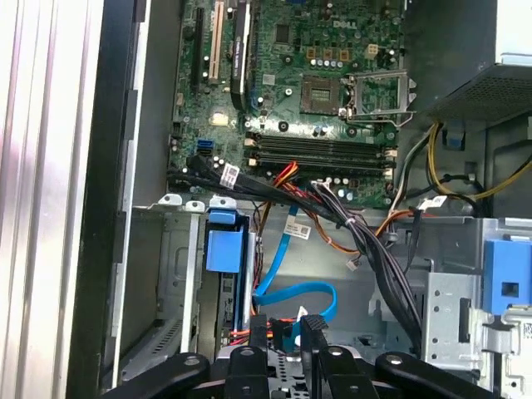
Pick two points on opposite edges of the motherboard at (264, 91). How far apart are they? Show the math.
True span ≈ 24.6 cm
Edge pixels: (176, 83), (407, 106)
Span in the image = √((407 - 176)² + (106 - 83)²) = 232 px
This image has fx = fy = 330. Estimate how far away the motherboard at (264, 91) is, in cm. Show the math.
Distance = focal length · true span / span in the image = 330 · 24.6 / 232 = 35.0 cm
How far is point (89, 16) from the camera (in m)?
0.379
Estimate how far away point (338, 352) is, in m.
0.114
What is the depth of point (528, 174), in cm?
31.2
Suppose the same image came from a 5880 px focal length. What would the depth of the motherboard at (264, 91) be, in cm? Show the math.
Distance = focal length · true span / span in the image = 5880 · 24.6 / 232 = 623.5 cm
